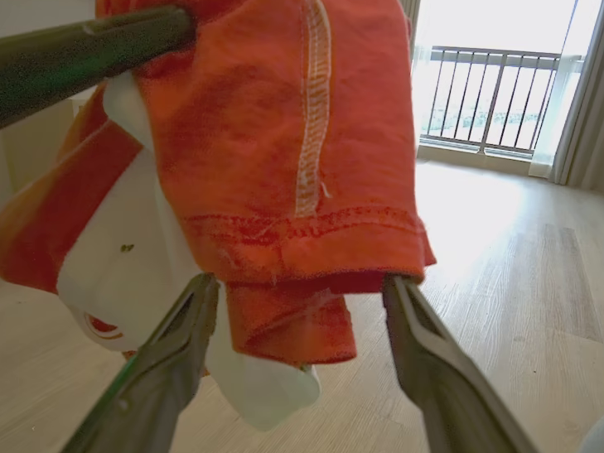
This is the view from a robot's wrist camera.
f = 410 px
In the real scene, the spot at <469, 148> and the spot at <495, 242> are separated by 6 ft, point to point.
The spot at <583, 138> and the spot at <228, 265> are 12 ft apart.
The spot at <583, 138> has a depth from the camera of 10 ft.
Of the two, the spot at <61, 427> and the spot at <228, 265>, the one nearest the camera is the spot at <228, 265>.
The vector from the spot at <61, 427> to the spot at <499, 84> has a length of 11 ft.
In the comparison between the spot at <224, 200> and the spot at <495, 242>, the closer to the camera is the spot at <224, 200>.
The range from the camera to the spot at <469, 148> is 11 ft.
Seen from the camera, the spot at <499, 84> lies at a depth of 11 ft.
